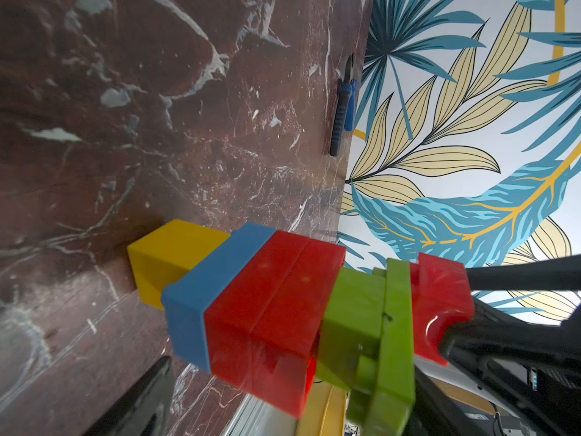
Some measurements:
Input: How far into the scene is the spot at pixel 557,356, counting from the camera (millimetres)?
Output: 87
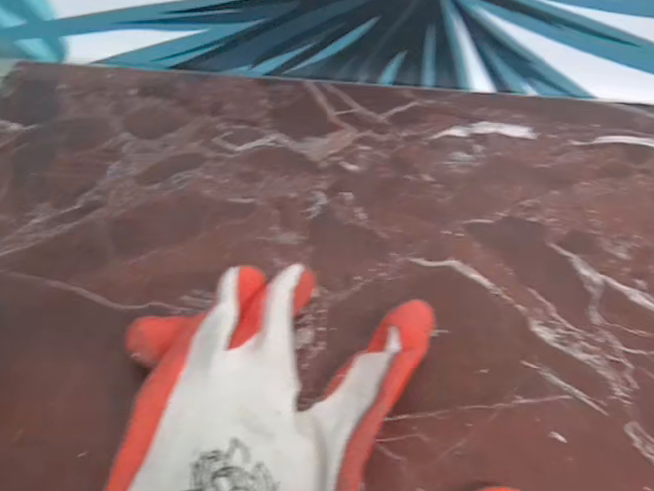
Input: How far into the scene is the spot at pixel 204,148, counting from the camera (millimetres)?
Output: 359
